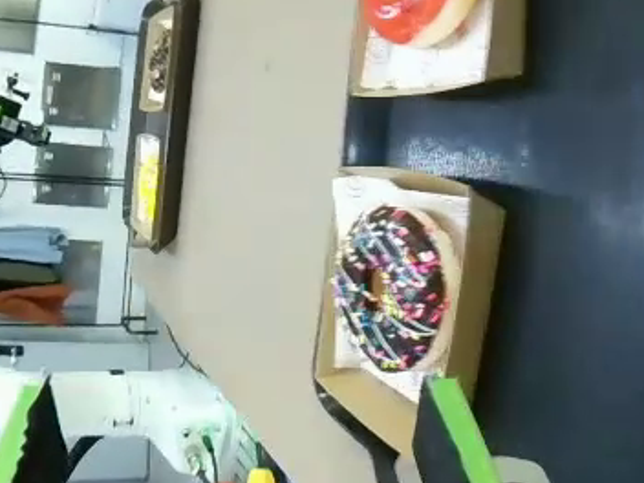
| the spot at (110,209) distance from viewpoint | 4.05 meters. |
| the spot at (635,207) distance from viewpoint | 0.26 meters. |
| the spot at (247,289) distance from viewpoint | 0.64 meters. |
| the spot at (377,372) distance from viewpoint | 0.39 meters. |
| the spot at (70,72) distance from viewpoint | 3.75 meters. |
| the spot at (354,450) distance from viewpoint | 0.46 meters. |
